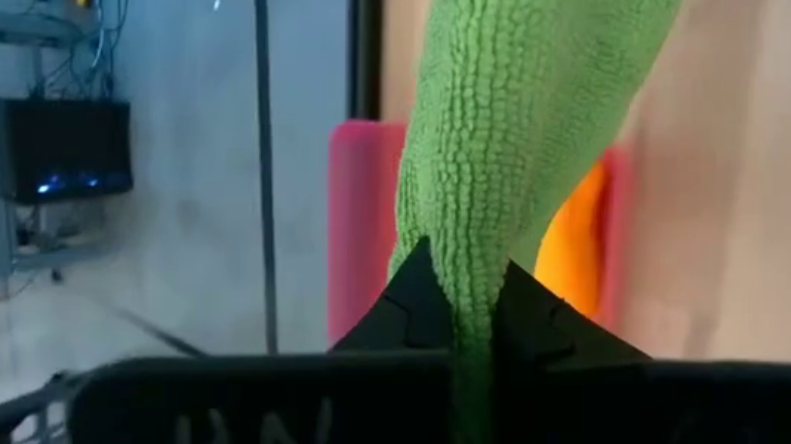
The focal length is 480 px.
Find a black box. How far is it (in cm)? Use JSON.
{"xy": [70, 147], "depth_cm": 233.6}
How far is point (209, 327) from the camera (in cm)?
224.7
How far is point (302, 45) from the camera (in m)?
1.662
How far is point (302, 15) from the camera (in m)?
1.643
